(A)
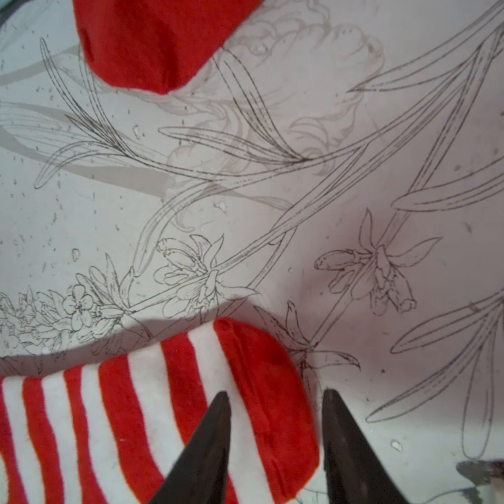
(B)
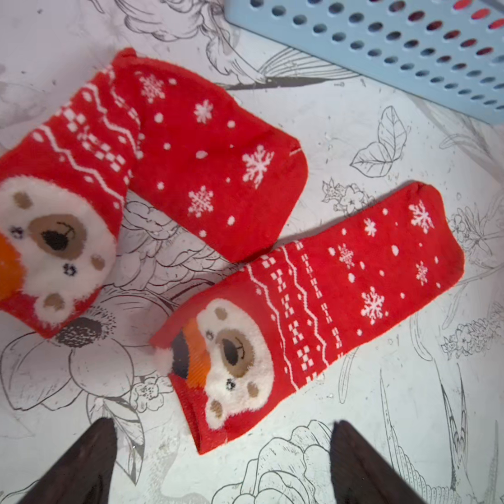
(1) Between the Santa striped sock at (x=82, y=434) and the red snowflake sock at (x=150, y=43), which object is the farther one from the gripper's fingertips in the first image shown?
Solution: the red snowflake sock
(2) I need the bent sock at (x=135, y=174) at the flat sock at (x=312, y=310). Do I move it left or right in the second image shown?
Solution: right
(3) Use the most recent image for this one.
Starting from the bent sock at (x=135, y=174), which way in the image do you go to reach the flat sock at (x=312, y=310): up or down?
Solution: down
